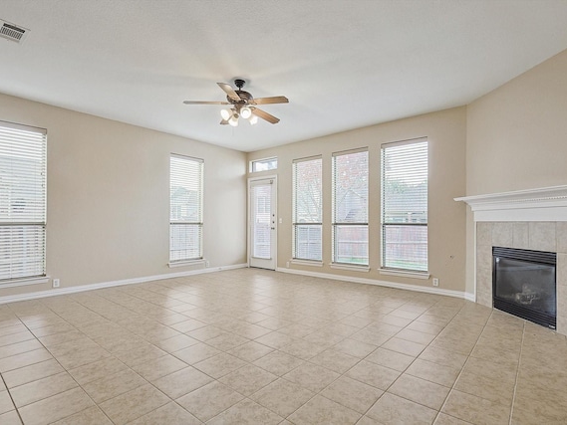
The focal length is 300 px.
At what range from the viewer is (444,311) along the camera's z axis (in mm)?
3849

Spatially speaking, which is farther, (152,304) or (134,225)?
(134,225)

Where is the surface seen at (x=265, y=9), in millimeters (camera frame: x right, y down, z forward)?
(-147, -1674, 2488)

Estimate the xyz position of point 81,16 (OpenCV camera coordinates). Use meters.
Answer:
(-1.73, -1.68, 2.60)

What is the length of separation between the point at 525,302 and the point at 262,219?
5.14 metres

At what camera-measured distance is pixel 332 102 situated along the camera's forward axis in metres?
4.38

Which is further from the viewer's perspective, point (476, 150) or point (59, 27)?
point (476, 150)

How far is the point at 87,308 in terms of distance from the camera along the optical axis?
13.0 feet

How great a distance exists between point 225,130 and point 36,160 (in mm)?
2983

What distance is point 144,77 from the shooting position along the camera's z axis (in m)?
3.67

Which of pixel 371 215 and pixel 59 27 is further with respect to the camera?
pixel 371 215

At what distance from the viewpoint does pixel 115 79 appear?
3.73 meters

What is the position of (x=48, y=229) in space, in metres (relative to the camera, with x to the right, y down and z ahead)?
(-3.52, 0.25, 4.56)

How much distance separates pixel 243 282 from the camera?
5.67 m

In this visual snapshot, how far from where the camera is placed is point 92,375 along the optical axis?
2262mm

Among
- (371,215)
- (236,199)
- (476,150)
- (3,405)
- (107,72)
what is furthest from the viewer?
(236,199)

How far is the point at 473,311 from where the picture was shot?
3.85 meters

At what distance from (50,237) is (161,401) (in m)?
3.88

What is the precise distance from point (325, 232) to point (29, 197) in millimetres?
4909

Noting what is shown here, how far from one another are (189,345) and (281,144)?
500 centimetres

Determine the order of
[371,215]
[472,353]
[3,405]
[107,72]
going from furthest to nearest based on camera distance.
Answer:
1. [371,215]
2. [107,72]
3. [472,353]
4. [3,405]

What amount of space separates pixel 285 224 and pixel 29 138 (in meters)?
4.65

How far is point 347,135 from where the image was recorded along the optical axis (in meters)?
5.83
